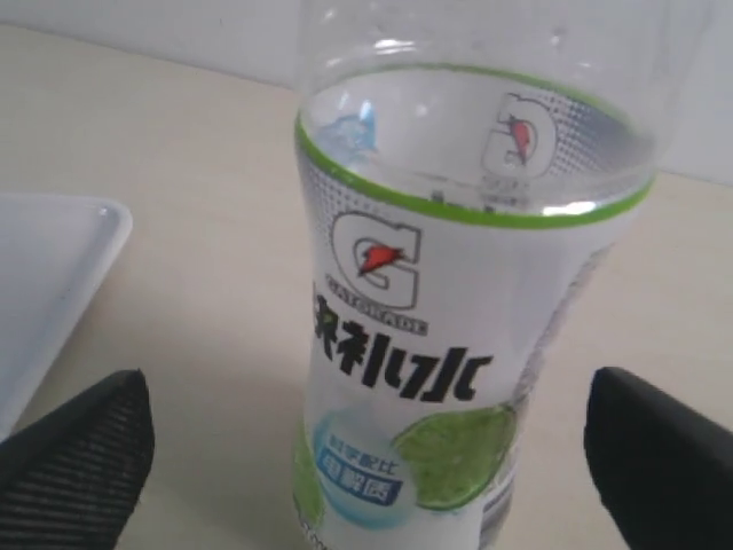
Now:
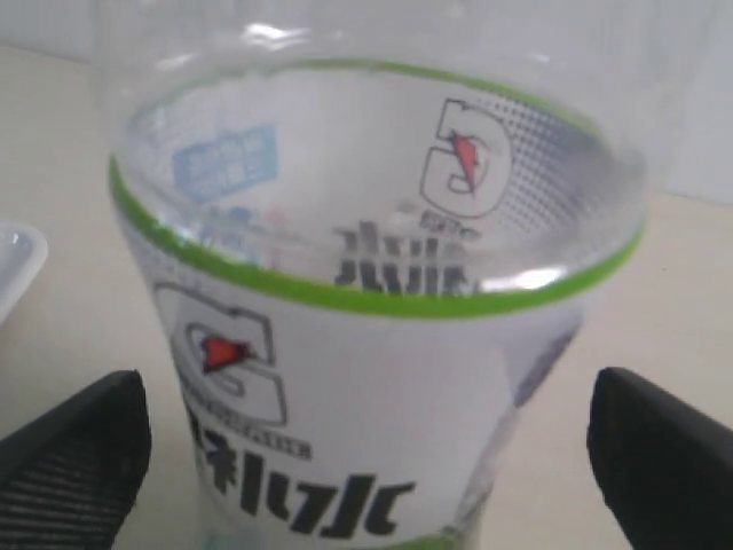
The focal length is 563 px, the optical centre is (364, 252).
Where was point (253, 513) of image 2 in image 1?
[372, 385]
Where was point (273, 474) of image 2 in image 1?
[394, 349]
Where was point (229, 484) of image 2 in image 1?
[356, 363]
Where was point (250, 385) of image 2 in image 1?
[394, 279]
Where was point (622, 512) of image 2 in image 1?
on the gripper
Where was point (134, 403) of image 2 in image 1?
on the gripper
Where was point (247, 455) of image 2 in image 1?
[378, 335]
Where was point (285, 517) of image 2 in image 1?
[397, 385]
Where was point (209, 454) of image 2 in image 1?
[341, 343]
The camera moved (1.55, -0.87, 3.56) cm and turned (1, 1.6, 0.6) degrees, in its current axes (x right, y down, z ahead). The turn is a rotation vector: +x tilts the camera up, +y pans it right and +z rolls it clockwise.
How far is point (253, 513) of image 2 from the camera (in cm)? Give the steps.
In image 1: (372, 385)
Lens distortion: small
Corrected for the turn = (372, 385) rotated by (-1, -1.6, -0.6) degrees = (358, 395)
Shift in y = 395 − 513 = -118 px
Pixels from centre = 395 − 252 = 143 px
Depth = (focal length × move down − pixels from centre × move ahead) ÷ shift = (563 × (-0.87) − 143 × 3.56) ÷ (-118) = (-489.81 − 509.08) ÷ (-118) = -998.89 ÷ (-118) = 8.5 cm
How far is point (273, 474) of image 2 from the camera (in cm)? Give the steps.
In image 1: (394, 349)
Lens distortion: small
Corrected for the turn = (394, 349) rotated by (-1, -1.6, -0.6) degrees = (379, 359)
Shift in y = 359 − 474 = -115 px
Pixels from centre = 359 − 252 = 107 px
Depth = (focal length × move down − pixels from centre × move ahead) ÷ shift = (563 × (-0.87) − 107 × 3.56) ÷ (-115) = (-489.81 − 380.92) ÷ (-115) = -870.73 ÷ (-115) = 7.6 cm
